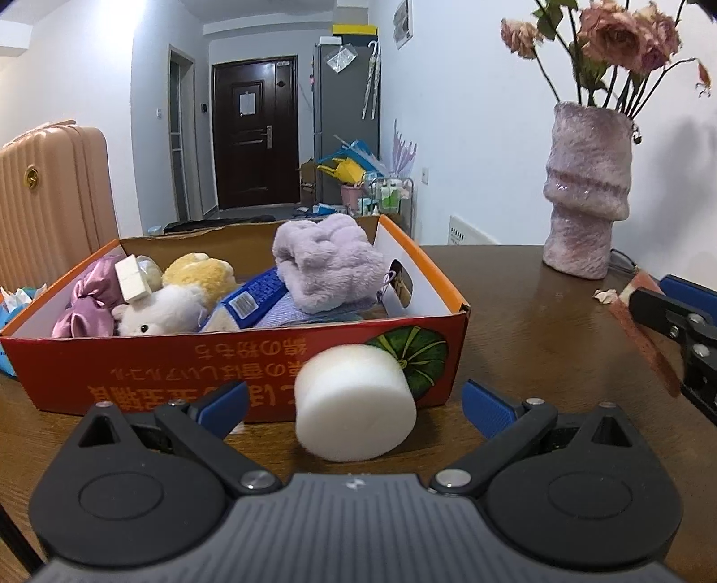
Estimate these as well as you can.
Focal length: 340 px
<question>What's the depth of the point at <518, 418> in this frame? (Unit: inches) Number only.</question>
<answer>3.5</answer>
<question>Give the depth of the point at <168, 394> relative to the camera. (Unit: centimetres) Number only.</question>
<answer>16.9</answer>
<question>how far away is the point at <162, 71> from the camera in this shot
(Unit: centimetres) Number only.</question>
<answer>219.1</answer>
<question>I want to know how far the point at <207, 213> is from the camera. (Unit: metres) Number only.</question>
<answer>4.010</answer>
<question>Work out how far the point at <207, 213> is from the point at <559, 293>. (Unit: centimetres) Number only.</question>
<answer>441.9</answer>
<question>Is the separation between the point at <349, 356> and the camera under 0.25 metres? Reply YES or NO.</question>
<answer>YES</answer>
